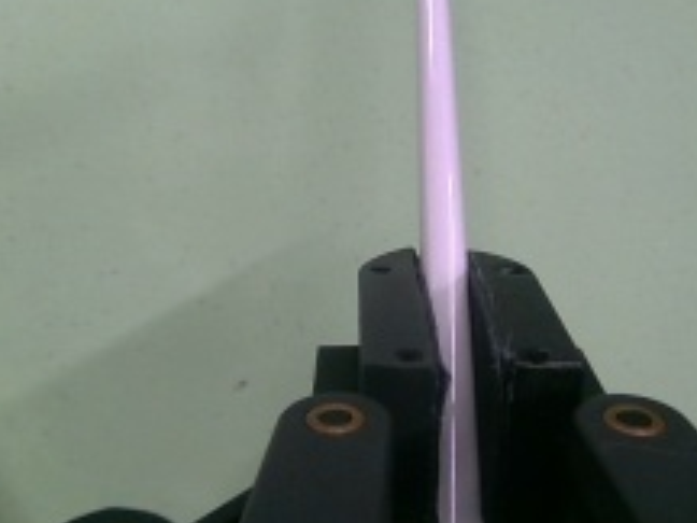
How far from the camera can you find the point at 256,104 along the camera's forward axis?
0.149 meters

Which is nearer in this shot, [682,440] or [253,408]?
[682,440]

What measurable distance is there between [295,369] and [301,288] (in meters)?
0.016

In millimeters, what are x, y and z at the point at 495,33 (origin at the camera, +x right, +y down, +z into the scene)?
(37, -57, 178)

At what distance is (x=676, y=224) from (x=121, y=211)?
5.00 inches

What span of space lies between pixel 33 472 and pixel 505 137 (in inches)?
4.70

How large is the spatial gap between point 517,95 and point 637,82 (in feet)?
0.128

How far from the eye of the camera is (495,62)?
0.174 metres

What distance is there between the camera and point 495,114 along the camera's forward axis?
166mm

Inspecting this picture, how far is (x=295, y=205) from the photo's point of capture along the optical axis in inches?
5.55

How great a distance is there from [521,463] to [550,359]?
0.041 feet

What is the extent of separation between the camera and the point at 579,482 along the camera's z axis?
2.77 inches

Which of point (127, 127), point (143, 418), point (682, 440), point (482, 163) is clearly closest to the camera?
point (682, 440)

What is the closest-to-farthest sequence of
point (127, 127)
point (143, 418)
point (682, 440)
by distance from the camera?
point (682, 440)
point (143, 418)
point (127, 127)

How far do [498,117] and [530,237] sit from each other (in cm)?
3.1

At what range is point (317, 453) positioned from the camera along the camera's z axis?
0.067 meters

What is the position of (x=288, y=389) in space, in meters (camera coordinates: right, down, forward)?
(-0.011, 0.023, 0.124)

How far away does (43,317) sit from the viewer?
0.388ft

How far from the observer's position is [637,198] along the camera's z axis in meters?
0.168

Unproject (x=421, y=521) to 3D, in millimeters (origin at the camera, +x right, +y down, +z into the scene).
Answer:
(8, 30, 80)

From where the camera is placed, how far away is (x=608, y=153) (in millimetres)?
172

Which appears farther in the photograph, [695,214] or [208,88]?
[695,214]
